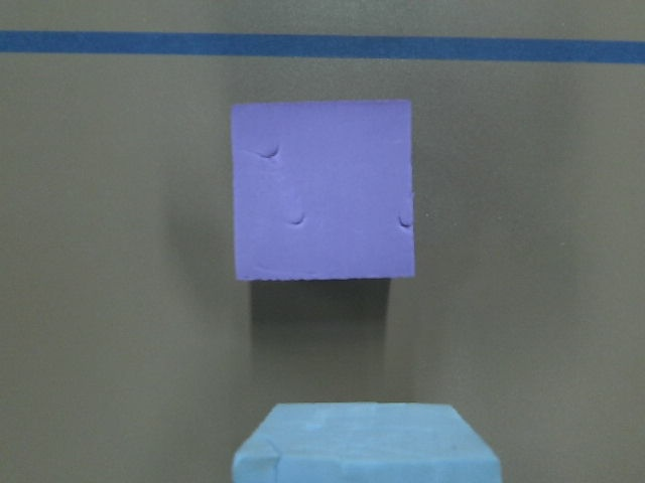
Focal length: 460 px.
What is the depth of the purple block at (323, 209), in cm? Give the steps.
True size ~ 6.0 cm
Edges: (320, 102), (325, 279)
Size in the image = sqrt((325 - 320)**2 + (279 - 102)**2) = 177 px
Depth = focal length * true size / size in the image = 460 * 6.0 / 177 = 15.6 cm
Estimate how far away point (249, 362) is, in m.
0.224
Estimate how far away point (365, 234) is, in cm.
15.8
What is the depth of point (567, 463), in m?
0.223
